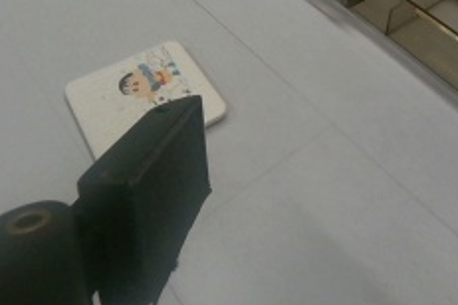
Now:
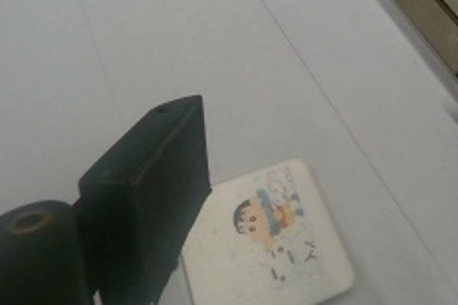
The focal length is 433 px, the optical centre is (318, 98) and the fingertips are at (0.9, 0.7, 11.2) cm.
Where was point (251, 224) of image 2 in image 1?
[135, 86]
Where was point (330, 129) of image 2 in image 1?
[200, 21]
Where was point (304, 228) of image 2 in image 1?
[180, 82]
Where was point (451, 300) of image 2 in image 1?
[309, 112]
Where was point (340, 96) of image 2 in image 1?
out of view
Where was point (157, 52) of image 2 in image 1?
out of view
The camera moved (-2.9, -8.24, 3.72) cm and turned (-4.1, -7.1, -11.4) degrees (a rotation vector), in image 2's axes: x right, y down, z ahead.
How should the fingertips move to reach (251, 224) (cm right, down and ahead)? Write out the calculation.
Match in image 1: (135, 86)
Lens distortion: small
Corrected for the turn = (135, 86) rotated by (4.1, 7.1, 11.4) degrees = (203, 27)
Disparity in y = 27 - 224 = -197 px
Pixels from centre = 27 - 98 = -71 px
Depth = (focal length * move down - pixels from centre * move ahead) / disparity = (433 * (-8.24) - (-71) * 3.72) / (-197) = (-3567.92 - (-264.12)) / (-197) = -3303.8 / (-197) = 16.8 cm
Right of the camera = (x - centre x) * depth / focal length = (251 - 318) * 16.8 / 433 = -2.6 cm
Down from the camera = (y - centre y) * depth / focal length = (224 - 98) * 16.8 / 433 = 4.9 cm
From the fingertips = (right, down, depth) - fingertips = (-2.6, 4.9, 16.8) - (0.9, 0.7, 11.2) = (-3.5, 4.2, 5.6) cm
Between the fingers? no
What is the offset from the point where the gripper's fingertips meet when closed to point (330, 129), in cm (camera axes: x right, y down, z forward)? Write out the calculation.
Match in image 1: (200, 21)
Lens distortion: small
Corrected for the turn = (200, 21) rotated by (4.1, 7.1, 11.4) degrees = (275, -26)
Disparity in y = -26 - 129 = -155 px
Pixels from centre = -26 - 98 = -124 px
Depth = (focal length * move down - pixels from centre * move ahead) / disparity = (433 * (-8.24) - (-124) * 3.72) / (-155) = (-3567.92 - (-461.28)) / (-155) = -3106.64 / (-155) = 20.0 cm
Right of the camera = (x - centre x) * depth / focal length = (330 - 318) * 20.0 / 433 = 0.6 cm
Down from the camera = (y - centre y) * depth / focal length = (129 - 98) * 20.0 / 433 = 1.4 cm
From the fingertips = (right, down, depth) - fingertips = (0.6, 1.4, 20.0) - (0.9, 0.7, 11.2) = (-0.3, 0.7, 8.8) cm
Between the fingers? no
